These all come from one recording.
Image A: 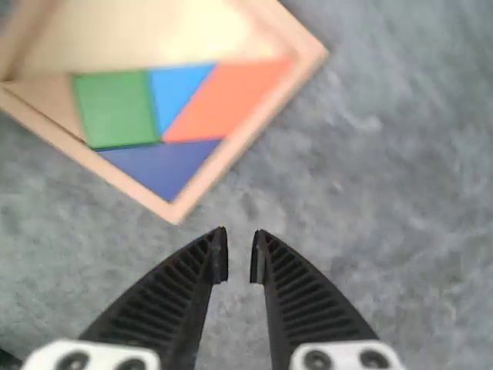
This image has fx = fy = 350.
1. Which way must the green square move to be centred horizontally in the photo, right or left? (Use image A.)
Right
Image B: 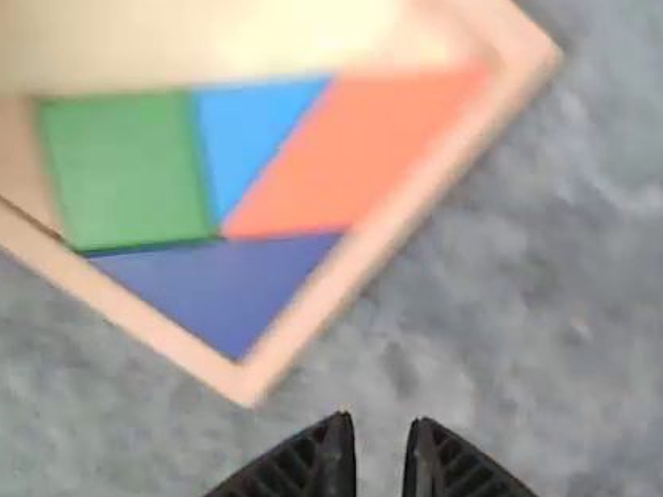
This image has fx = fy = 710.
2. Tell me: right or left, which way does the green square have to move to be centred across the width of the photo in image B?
Right
